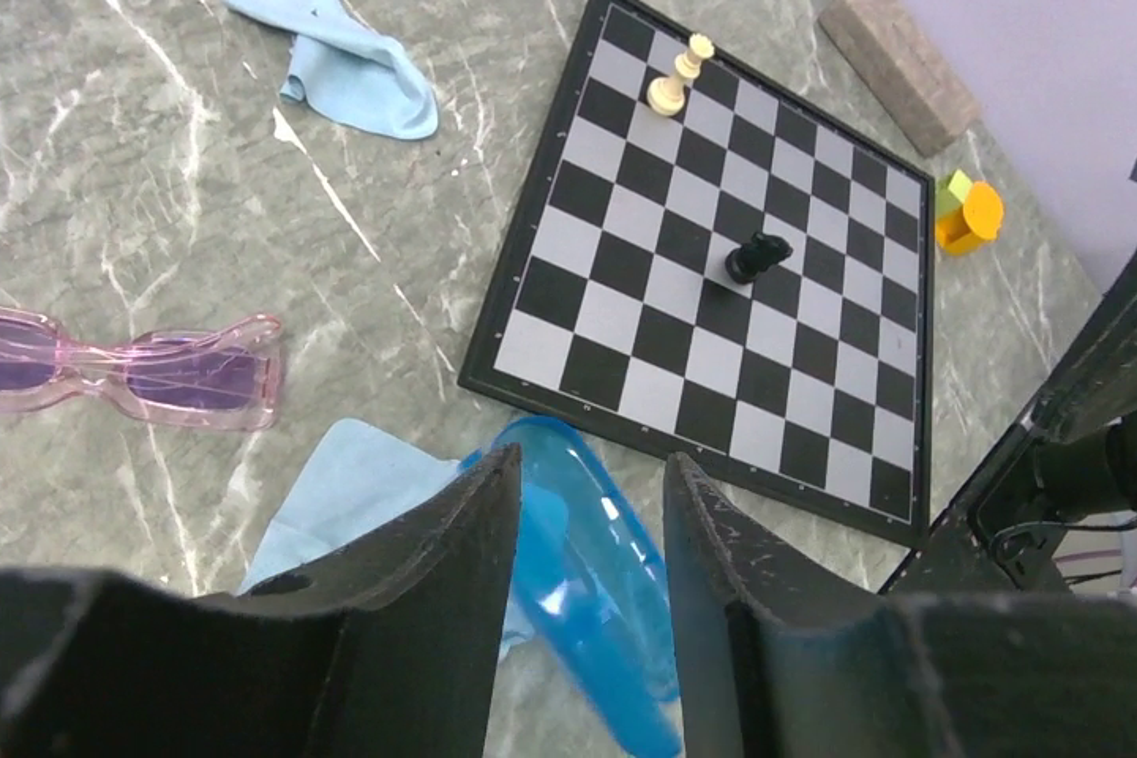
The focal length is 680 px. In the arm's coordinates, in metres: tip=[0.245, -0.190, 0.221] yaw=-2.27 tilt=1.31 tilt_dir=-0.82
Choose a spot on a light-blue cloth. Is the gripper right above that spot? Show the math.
Light-blue cloth: at (352, 75)
Where the gripper would land: (422, 569)
Offset right in the image ≈ -0.075 m
Offset up in the image ≈ 0.261 m
Image right, in the arm's axes = (cos(yaw), sin(yaw)) = (cos(-2.27), sin(-2.27)) = (-0.644, -0.765)
Image up, in the arm's axes = (-sin(yaw), cos(yaw)) = (0.765, -0.644)
Move = offset right * image right + offset up * image up = -0.075 * (-0.644, -0.765) + 0.261 * (0.765, -0.644) = (0.248, -0.111) m
Target = tip + move = (0.245, -0.190) + (0.248, -0.111) = (0.493, -0.301) m
Length of the move = sqrt(0.248^2 + (-0.111)^2) = 0.272 m
Lined up (within 0.02 m)? 0.272 >= 0.02, so no
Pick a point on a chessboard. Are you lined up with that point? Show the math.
Chessboard: at (761, 375)
Where the gripper would land: (422, 569)
Offset right in the image ≈ 0.186 m
Offset up in the image ≈ 0.127 m
Image right, in the arm's axes = (cos(yaw), sin(yaw)) = (cos(-2.27), sin(-2.27)) = (-0.644, -0.765)
Image up, in the arm's axes = (-sin(yaw), cos(yaw)) = (0.765, -0.644)
Move = offset right * image right + offset up * image up = 0.186 * (-0.644, -0.765) + 0.127 * (0.765, -0.644) = (-0.023, -0.224) m
Target = tip + move = (0.245, -0.190) + (-0.023, -0.224) = (0.222, -0.414) m
Length of the move = sqrt((-0.023)^2 + (-0.224)^2) = 0.225 m
Lined up (within 0.02 m)? 0.225 >= 0.02, so no
